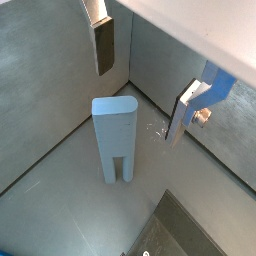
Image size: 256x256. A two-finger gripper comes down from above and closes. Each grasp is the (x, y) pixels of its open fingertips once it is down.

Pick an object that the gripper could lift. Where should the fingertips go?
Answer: [[90, 128], [141, 123]]

